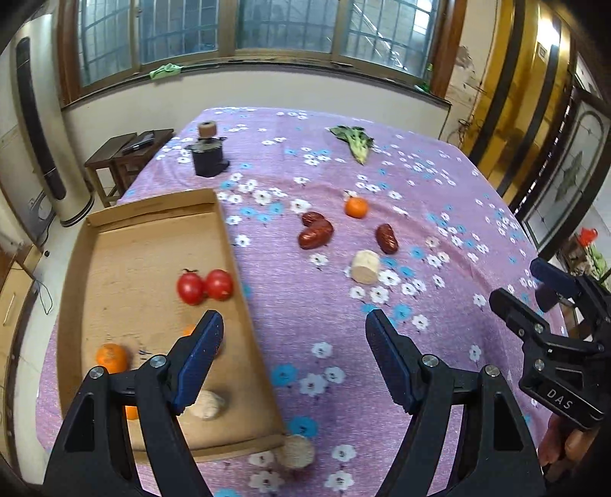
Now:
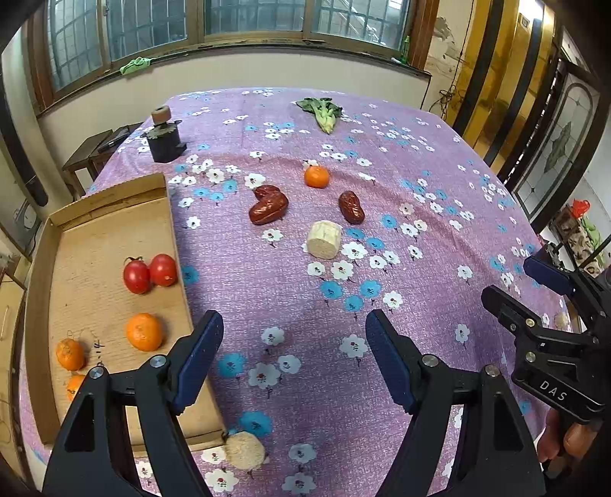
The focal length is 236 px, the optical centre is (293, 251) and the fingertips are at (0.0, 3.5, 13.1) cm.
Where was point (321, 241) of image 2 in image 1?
[365, 269]
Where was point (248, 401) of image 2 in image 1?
[298, 407]
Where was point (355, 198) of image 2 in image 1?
[391, 230]
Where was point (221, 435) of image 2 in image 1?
[281, 437]
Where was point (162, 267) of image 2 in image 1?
[220, 282]
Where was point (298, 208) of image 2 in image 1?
[340, 236]
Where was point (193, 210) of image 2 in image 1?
[242, 229]
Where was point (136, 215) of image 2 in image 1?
[183, 226]
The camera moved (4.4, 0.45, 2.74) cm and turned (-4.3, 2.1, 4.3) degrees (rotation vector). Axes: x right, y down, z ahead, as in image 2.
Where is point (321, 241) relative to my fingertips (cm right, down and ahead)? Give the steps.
Same point in image 1: (365, 269)
Lens distortion: too large to triangulate
Estimated depth ≈ 22.9 cm
Right of the camera = (x - centre x) * depth / focal length = (321 - 293) * 22.9 / 236 = 2.7 cm
Down from the camera = (y - centre y) * depth / focal length = (241 - 251) * 22.9 / 236 = -1.0 cm
From the fingertips = (right, down, depth) - fingertips = (2.7, -1.0, 22.9) - (0.0, 3.5, 13.1) = (2.7, -4.5, 9.8) cm
Would closing now pinch that exact spot? no
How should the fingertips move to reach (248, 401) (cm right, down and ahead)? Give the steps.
Same point in image 1: (298, 407)
Lens distortion: too large to triangulate
Estimated depth ≈ 16.0 cm
Right of the camera ≈ -3.6 cm
Down from the camera ≈ 12.1 cm
From the fingertips = (right, down, depth) - fingertips = (-3.6, 12.1, 16.0) - (0.0, 3.5, 13.1) = (-3.6, 8.6, 2.9) cm
Would closing now pinch that exact spot? no
